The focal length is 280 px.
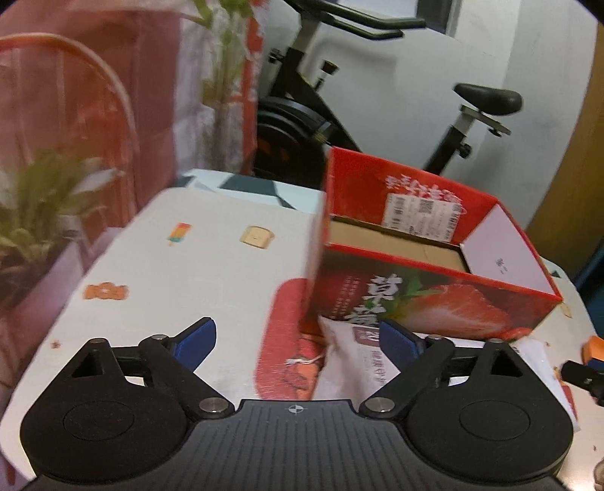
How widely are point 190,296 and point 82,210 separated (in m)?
0.18

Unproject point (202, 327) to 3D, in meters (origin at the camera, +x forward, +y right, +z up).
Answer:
(0.123, -0.044, -0.033)

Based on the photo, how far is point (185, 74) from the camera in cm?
38.5

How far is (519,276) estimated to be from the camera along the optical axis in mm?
308

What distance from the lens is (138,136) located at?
1.109 feet

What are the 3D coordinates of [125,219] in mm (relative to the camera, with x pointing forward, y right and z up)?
(374, -266, 56)

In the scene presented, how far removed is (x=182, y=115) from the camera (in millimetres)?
436

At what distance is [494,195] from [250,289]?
3.302 ft

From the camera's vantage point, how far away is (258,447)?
4.6 centimetres

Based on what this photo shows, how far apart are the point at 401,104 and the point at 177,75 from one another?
93.6 cm

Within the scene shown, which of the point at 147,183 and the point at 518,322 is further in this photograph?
the point at 147,183

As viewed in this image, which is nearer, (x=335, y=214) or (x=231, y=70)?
(x=335, y=214)

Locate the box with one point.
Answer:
(426, 264)

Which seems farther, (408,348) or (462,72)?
(462,72)

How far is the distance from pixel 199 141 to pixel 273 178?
0.47m

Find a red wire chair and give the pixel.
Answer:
[113,79]

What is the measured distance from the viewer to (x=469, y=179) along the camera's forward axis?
1102mm

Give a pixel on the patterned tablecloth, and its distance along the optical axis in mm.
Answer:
(188, 272), 341 mm

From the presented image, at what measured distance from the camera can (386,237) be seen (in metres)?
0.45

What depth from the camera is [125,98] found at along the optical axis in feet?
0.90
